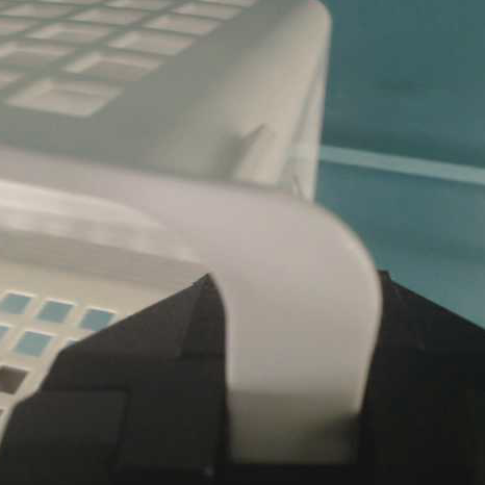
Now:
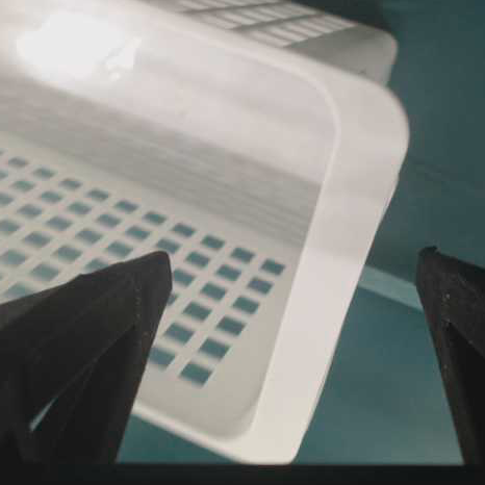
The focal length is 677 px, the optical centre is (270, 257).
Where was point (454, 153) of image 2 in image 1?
[433, 67]
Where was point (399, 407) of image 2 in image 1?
[422, 240]
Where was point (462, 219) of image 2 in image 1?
[443, 105]
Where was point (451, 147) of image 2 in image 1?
[430, 63]
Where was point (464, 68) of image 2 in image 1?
[431, 17]
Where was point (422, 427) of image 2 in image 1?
[438, 250]
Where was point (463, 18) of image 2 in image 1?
out of view
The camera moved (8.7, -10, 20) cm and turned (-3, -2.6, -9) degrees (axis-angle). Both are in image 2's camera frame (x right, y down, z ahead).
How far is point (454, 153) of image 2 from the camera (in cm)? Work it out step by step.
Match in image 1: (433, 67)
Lens distortion: small
Without the rotation = (433, 67) rotated by (3, 2.6, 9) degrees = (500, 57)
Parallax in y = 57 - 153 = -96 px
Pixels from centre = 57 - 257 = -200 px
Depth = (focal length * move down - pixels from centre * move ahead) / parallax = (677 * (-10) - (-200) * 20) / (-96) = (-6770 - (-4000)) / (-96) = -2770 / (-96) = 28.9 cm
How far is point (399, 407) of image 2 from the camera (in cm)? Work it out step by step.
Match in image 1: (422, 240)
Lens distortion: small
Without the rotation = (422, 240) rotated by (3, 2.6, 9) degrees = (458, 231)
Parallax in y = 231 - 407 = -176 px
Pixels from centre = 231 - 257 = -26 px
Depth = (focal length * move down - pixels from centre * move ahead) / parallax = (677 * (-10) - (-26) * 20) / (-176) = (-6770 - (-520)) / (-176) = -6250 / (-176) = 35.5 cm
